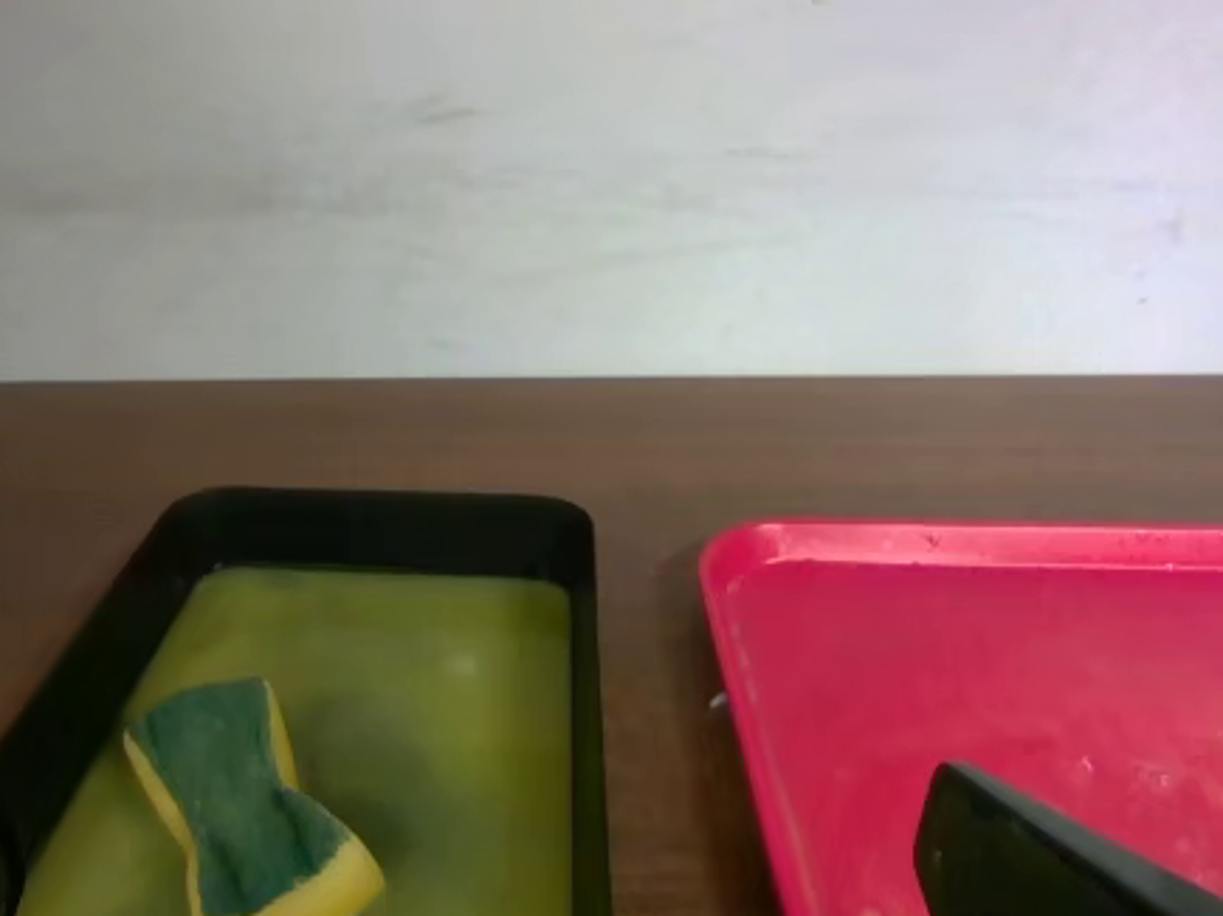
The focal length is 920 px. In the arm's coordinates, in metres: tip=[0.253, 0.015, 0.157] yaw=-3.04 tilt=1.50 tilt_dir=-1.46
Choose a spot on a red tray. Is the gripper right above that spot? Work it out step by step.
Red tray: at (1128, 663)
Where the gripper would land: below the picture
Gap right in the picture: about 0.257 m
Gap up in the picture: about 0.216 m
Picture right, in the arm's axes = (cos(yaw), sin(yaw)) = (cos(-3.04), sin(-3.04)) = (-0.995, -0.101)
Picture up, in the arm's axes = (-sin(yaw), cos(yaw)) = (0.101, -0.995)
Move = gap right * picture right + gap up * picture up = 0.257 * (-0.995, -0.101) + 0.216 * (0.101, -0.995) = (-0.234, -0.241) m
Target = tip + move = (0.253, 0.015) + (-0.234, -0.241) = (0.019, -0.226) m
Distance to move = sqrt((-0.234)^2 + (-0.241)^2) = 0.336 m
Lined up (within 0.02 m)? 0.336 >= 0.02, so no
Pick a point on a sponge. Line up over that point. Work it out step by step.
Sponge: at (283, 872)
Where the gripper would land: below the picture
Gap right in the picture: about -0.057 m
Gap up in the picture: about 0.105 m
Picture right, in the arm's axes = (cos(yaw), sin(yaw)) = (cos(-3.04), sin(-3.04)) = (-0.995, -0.101)
Picture up, in the arm's axes = (-sin(yaw), cos(yaw)) = (0.101, -0.995)
Move = gap right * picture right + gap up * picture up = -0.057 * (-0.995, -0.101) + 0.105 * (0.101, -0.995) = (0.067, -0.099) m
Target = tip + move = (0.253, 0.015) + (0.067, -0.099) = (0.320, -0.084) m
Distance to move = sqrt(0.067^2 + (-0.099)^2) = 0.120 m
Lined up already (within 0.02 m)? 0.120 >= 0.02, so no
